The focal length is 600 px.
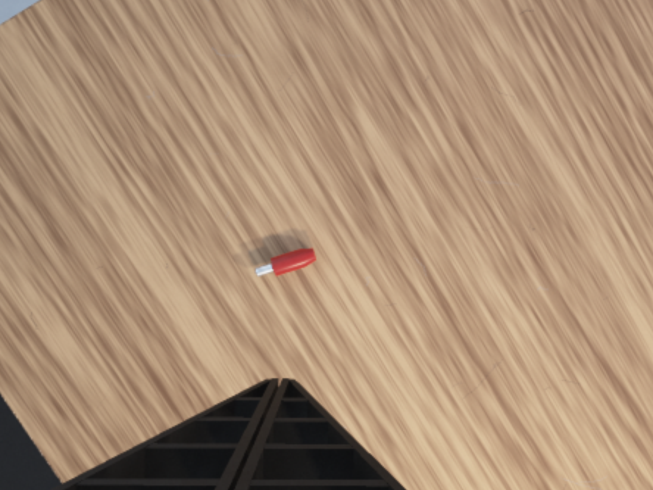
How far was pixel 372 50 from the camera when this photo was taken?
0.337 meters

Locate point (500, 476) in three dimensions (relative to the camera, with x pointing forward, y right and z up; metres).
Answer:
(0.367, 0.107, -0.141)

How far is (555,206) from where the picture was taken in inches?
13.60

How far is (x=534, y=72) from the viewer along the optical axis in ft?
1.102

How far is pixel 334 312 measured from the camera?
357mm

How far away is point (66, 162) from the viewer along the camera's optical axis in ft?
1.146

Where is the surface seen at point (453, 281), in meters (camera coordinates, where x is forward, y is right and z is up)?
(0.353, 0.076, -0.022)

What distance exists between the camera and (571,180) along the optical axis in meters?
0.343

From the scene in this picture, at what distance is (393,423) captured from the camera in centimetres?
36.4

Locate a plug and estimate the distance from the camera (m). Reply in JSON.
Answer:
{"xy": [287, 262], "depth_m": 0.342}

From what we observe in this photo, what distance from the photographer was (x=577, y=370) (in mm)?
358
